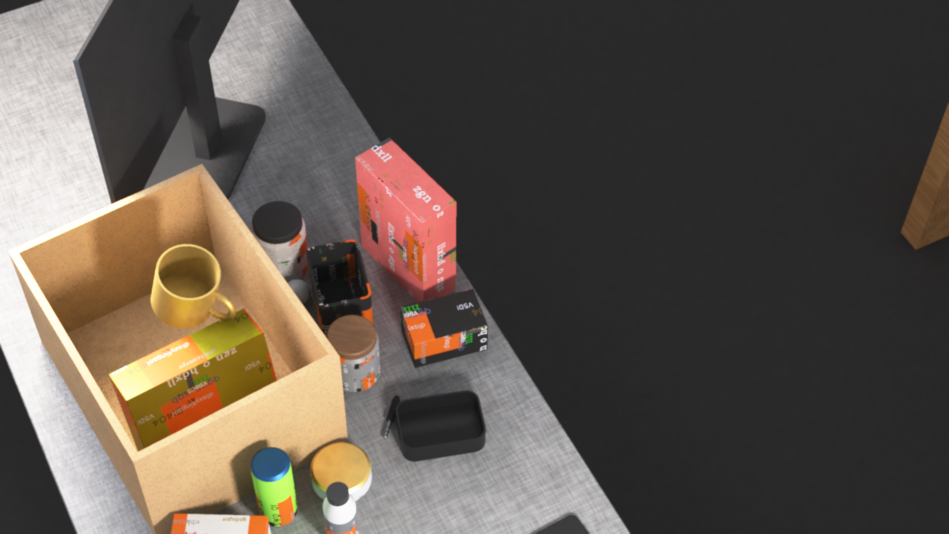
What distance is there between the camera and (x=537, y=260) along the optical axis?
3610 millimetres

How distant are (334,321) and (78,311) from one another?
396 mm

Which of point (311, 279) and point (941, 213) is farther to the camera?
point (941, 213)

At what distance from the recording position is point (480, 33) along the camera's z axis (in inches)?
159.68

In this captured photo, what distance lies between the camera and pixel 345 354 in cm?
223.0

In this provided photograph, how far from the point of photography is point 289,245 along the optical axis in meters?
2.346

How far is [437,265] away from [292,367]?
261mm

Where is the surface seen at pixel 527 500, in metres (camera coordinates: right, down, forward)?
(0.074, 0.328, 2.201)

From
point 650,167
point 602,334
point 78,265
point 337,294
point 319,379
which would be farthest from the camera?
point 650,167

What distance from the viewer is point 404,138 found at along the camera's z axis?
383.3cm

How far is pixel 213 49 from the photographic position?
254.2 cm

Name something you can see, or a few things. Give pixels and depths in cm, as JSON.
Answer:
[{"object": "mug", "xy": [187, 287], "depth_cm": 222.1}, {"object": "box", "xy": [193, 378], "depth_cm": 213.9}]

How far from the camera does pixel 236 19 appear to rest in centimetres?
277.6

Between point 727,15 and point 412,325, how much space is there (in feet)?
6.869

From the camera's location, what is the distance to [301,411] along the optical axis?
212.2 cm

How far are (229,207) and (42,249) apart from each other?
26.6 cm

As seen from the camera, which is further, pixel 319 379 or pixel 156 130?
pixel 156 130

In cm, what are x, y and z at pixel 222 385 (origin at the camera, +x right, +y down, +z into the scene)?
(-34.9, 16.4, 217.5)
